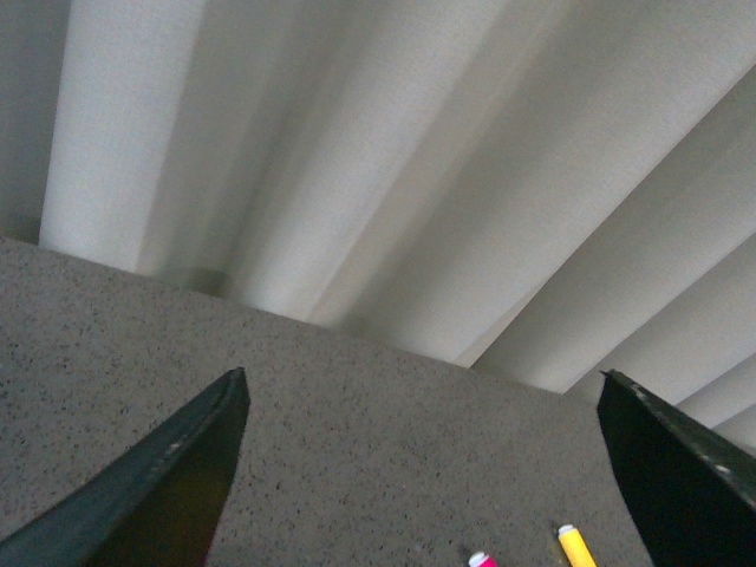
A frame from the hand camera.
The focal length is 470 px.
By how much, and which way, is the yellow marker at x=575, y=549 off to the side of the gripper?
[A] left: 139 mm [B] right: 139 mm
[B]
How far is the yellow marker at x=575, y=549 displaced vertically from the end effector's aim, in the end effector frame?
[A] down: 272 mm [B] up: 272 mm
[A]
What is the remaining forward travel for the fingers to reach the yellow marker at x=575, y=549?
[A] 77 mm [B] 127 mm
[B]
